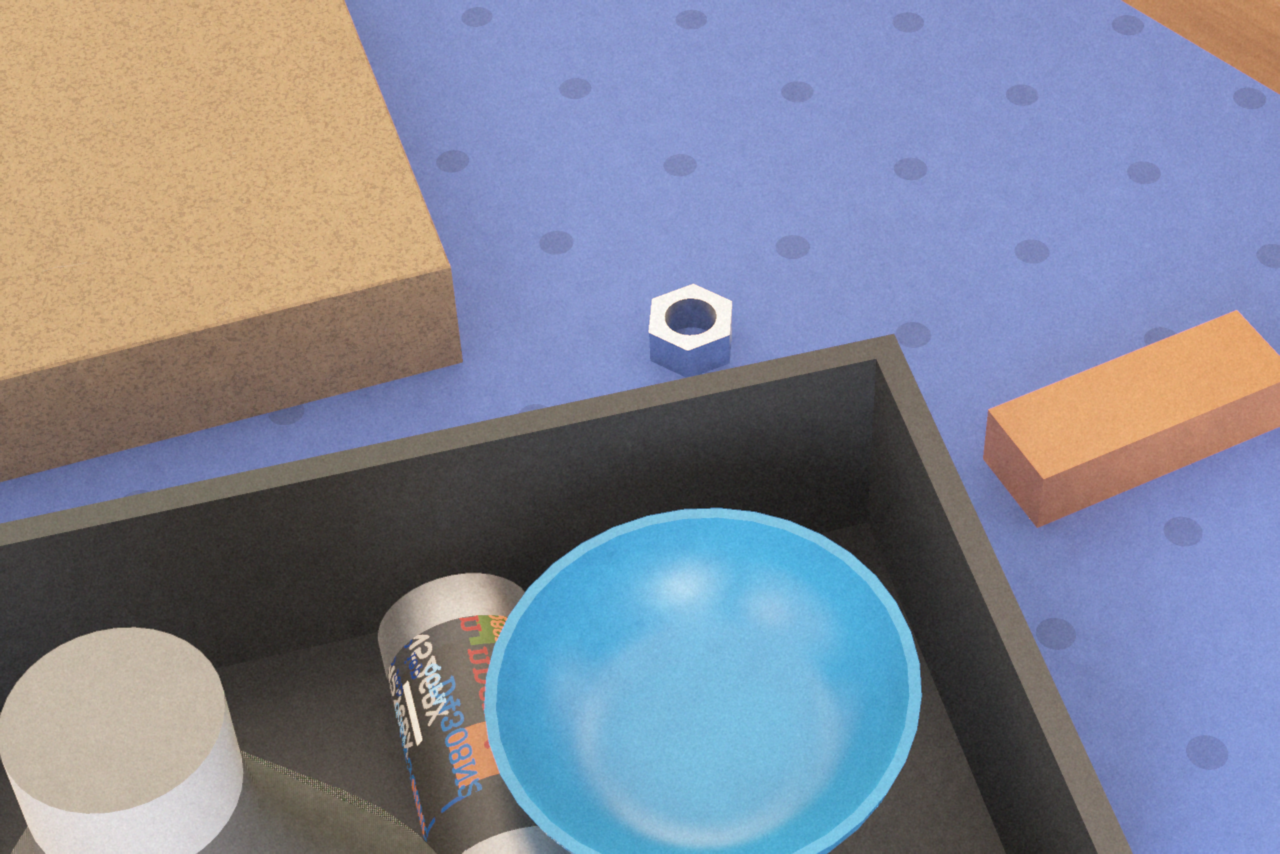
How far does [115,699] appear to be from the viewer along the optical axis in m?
0.329

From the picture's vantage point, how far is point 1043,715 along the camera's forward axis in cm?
60.7

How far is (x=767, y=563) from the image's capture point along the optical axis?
0.660 metres

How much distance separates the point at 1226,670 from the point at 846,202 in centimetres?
22.2

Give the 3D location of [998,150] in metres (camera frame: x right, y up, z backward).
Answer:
(0.125, 0.096, -0.857)

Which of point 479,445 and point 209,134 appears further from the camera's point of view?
point 209,134

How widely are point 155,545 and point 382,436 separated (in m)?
0.122

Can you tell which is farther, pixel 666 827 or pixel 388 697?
pixel 388 697

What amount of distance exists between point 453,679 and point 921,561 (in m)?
0.135

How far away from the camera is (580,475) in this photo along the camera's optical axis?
0.694 meters

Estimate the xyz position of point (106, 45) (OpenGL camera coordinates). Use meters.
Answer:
(-0.182, 0.130, -0.842)

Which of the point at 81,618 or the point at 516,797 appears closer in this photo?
the point at 516,797

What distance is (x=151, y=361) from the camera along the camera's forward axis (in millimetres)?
753

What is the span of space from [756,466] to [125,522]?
0.179 meters

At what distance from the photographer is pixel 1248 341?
2.496ft

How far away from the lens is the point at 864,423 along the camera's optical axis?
709mm

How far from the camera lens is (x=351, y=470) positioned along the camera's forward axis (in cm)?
66.8
